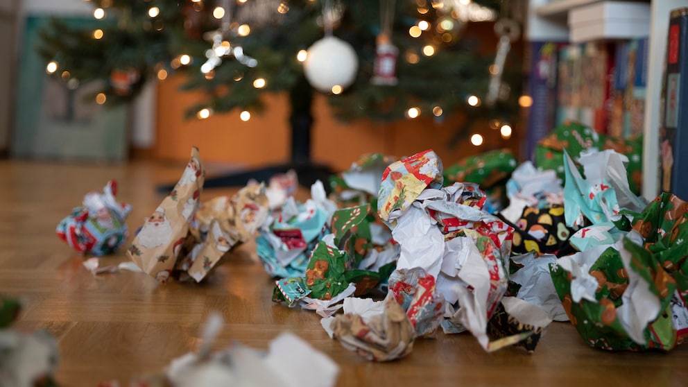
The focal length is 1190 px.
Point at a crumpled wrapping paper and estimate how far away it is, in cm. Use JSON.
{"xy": [444, 250], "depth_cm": 132.9}
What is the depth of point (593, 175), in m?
1.522
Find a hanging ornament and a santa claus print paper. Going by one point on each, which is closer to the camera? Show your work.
Hanging ornament: at (500, 58), depth ≈ 232.6 cm
Santa claus print paper: at (168, 223), depth ≈ 145.1 cm
Comparison: 145.1 < 232.6
Closer: santa claus print paper
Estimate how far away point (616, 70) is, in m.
1.945
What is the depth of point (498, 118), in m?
2.375
